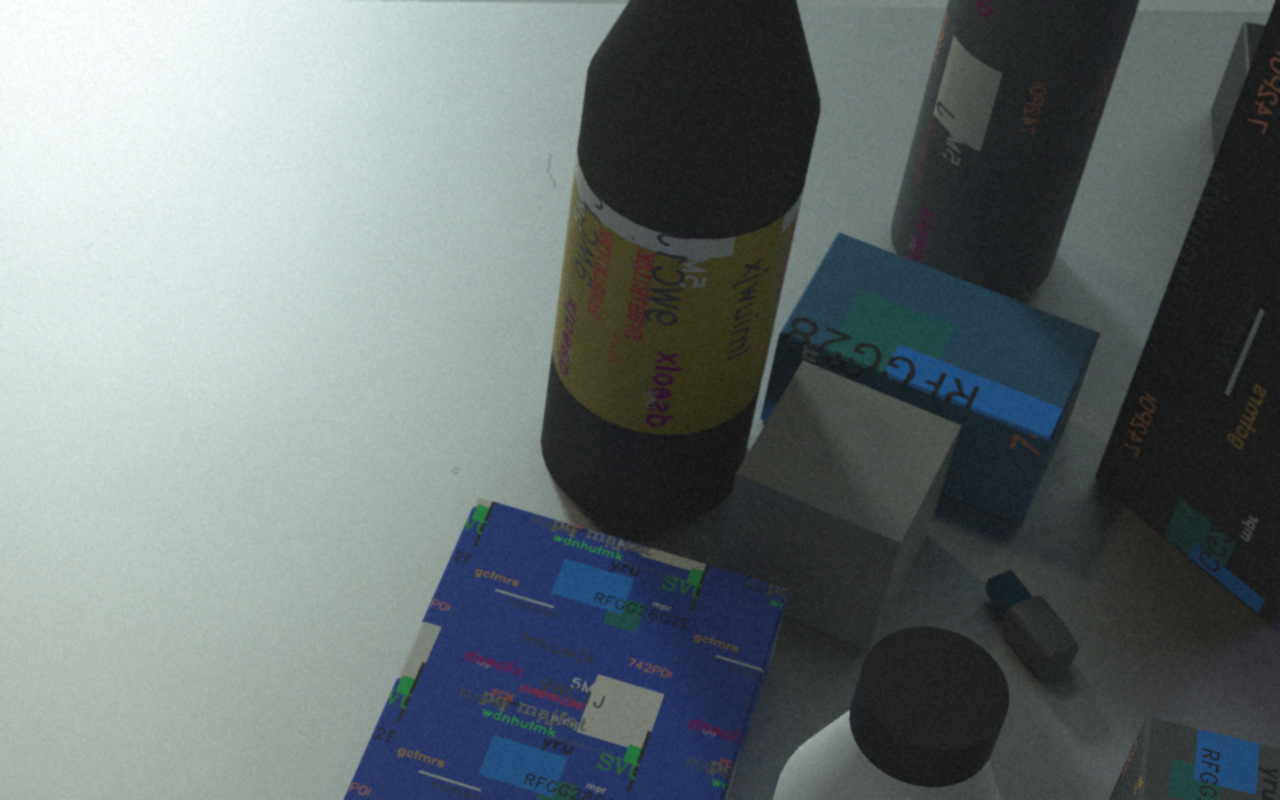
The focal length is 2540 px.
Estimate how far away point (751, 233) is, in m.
0.645
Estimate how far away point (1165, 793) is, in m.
0.463
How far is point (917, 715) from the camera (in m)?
0.499
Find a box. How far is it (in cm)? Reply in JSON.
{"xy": [944, 363], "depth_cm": 72.9}
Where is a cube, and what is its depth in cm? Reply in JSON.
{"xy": [837, 500], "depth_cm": 67.7}
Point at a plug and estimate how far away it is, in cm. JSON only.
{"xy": [1032, 625], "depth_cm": 70.2}
